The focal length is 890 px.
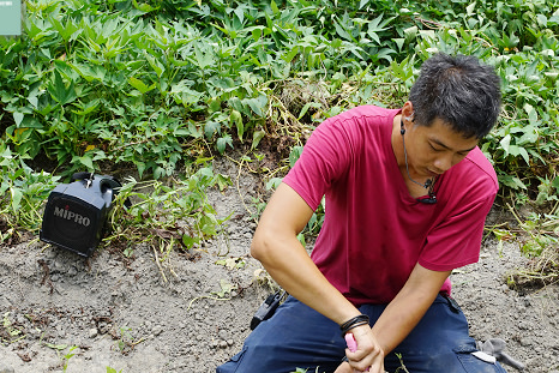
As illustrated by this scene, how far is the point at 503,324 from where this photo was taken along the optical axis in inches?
119

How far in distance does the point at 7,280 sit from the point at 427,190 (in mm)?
1580

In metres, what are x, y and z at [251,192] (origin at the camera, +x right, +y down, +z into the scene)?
(-0.11, 0.02, 3.51)

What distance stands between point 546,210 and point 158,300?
1.55 m

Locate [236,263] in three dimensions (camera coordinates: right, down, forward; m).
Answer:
(-0.16, 0.28, 3.26)

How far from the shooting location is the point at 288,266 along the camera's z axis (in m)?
2.30

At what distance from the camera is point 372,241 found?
255 centimetres

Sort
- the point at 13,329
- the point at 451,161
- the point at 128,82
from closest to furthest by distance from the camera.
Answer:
the point at 451,161, the point at 13,329, the point at 128,82

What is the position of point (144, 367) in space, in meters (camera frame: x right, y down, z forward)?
(-0.43, 0.58, 2.86)

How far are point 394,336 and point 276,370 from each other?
1.24 ft

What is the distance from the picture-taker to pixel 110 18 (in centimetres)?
395

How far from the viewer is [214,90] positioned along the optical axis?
143 inches

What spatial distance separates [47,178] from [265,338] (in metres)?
1.23

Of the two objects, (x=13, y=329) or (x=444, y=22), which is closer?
(x=13, y=329)

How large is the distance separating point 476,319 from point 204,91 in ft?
4.74

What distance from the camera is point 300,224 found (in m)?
2.35

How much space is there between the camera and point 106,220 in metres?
3.26

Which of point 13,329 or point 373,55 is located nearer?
point 13,329

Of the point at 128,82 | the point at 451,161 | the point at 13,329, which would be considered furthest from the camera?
the point at 128,82

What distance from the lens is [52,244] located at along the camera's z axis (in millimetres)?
3214

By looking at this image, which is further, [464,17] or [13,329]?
[464,17]

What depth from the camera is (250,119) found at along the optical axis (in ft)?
11.9

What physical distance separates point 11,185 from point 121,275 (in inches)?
23.2
